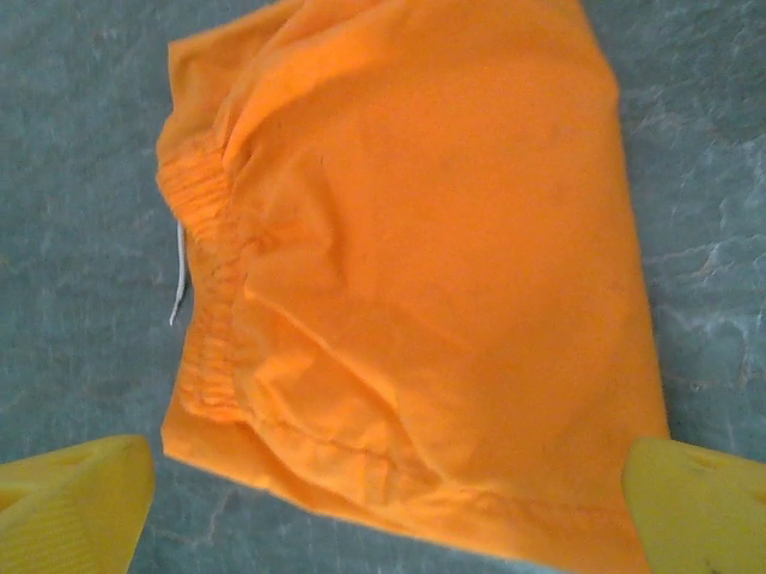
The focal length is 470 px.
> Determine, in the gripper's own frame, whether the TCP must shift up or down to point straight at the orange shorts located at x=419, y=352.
Move the gripper down.
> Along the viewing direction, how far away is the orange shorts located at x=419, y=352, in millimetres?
It's 187 millimetres away.
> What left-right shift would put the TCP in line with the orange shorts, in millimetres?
It's 12 millimetres right.
